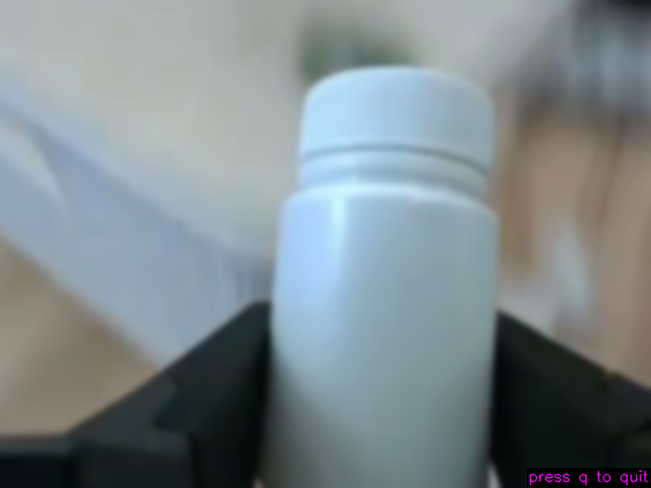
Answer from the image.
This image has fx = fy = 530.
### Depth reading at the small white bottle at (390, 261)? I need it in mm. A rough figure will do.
Its depth is about 81 mm.

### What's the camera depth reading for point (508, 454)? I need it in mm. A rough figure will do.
85 mm from the camera.

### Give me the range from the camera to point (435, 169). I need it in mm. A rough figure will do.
It's 85 mm away.

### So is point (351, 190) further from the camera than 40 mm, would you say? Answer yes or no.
Yes.

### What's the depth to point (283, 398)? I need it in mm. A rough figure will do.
Its depth is about 85 mm.

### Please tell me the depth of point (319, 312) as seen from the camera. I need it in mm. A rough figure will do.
Point (319, 312) sits about 83 mm away.

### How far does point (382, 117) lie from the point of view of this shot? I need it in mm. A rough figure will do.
Looks like 86 mm.

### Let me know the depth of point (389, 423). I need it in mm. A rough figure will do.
Approximately 78 mm.

